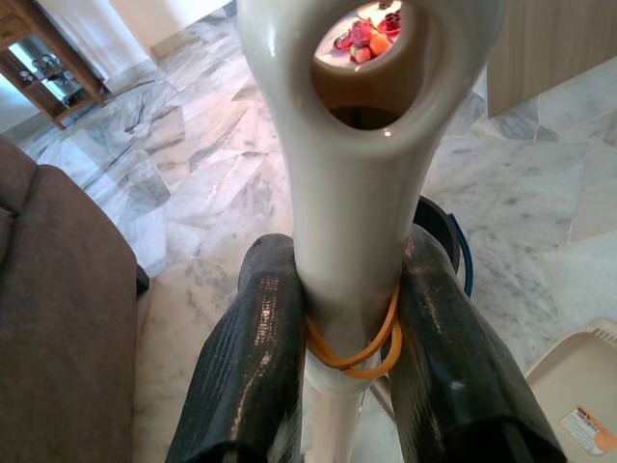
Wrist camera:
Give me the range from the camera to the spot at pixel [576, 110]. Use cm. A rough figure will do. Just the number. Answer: 102
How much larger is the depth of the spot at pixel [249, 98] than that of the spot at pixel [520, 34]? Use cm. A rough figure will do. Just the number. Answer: 75
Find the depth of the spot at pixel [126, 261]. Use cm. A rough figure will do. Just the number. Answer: 107
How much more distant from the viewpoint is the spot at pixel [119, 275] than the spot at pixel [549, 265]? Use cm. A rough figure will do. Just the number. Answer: 17
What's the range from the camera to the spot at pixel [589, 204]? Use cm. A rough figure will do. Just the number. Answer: 86
